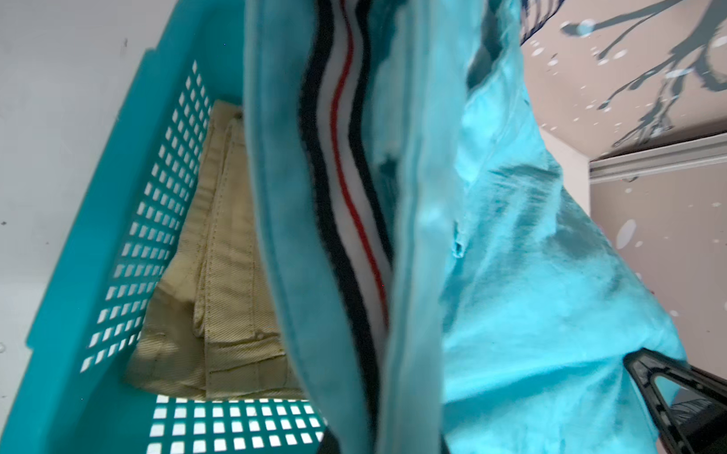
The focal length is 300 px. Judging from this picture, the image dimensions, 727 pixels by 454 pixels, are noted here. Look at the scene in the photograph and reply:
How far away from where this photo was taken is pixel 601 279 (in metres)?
0.178

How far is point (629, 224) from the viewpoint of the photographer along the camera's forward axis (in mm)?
640

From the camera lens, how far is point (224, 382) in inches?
8.44

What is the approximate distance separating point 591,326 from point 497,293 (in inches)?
2.81

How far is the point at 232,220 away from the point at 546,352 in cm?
22.0

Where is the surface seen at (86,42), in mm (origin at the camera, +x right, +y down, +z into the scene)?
(-205, -129, 231)

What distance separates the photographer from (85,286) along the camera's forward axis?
146 mm

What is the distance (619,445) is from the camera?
16.2cm

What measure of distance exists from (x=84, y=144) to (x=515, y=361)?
311 millimetres

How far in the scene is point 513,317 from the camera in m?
0.147

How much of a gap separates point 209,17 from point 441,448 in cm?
22.9

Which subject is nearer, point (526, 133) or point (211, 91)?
point (526, 133)

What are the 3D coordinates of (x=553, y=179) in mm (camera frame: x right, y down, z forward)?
(122, -29, 183)

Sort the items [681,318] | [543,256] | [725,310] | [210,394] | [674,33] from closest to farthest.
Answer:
1. [543,256]
2. [210,394]
3. [674,33]
4. [725,310]
5. [681,318]

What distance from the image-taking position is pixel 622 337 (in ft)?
0.559

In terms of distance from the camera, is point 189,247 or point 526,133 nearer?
point 526,133

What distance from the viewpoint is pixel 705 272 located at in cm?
52.8

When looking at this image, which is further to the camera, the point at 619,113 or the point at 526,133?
the point at 619,113

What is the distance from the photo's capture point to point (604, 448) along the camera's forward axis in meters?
0.161

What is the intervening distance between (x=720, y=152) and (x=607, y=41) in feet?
1.236

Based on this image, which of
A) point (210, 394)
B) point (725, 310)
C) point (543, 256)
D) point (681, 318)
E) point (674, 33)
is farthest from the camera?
point (681, 318)

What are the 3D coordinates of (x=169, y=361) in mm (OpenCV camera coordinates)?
(-122, 80, 201)

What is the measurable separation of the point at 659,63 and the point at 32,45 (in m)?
0.714
